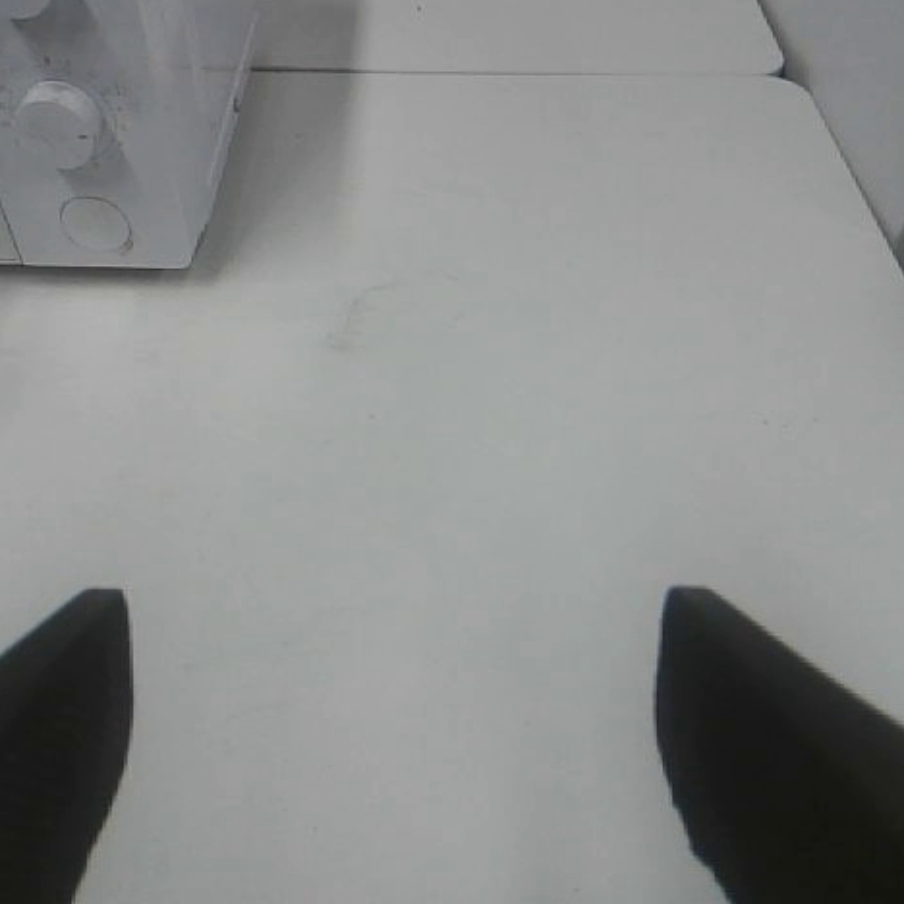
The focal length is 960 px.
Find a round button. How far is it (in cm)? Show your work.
Location: (58, 120)
Edge pixels: (41, 149), (86, 93)
Apparent span = √((86 − 41)² + (149 − 93)²) = 72 px
Actual span ≈ 3.4 cm
Distance from the camera = focal length × actual span ÷ apparent span = 960 × 3.4 ÷ 72 = 45.3 cm
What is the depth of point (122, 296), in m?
0.540
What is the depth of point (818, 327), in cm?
52.3
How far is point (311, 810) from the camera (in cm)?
35.3
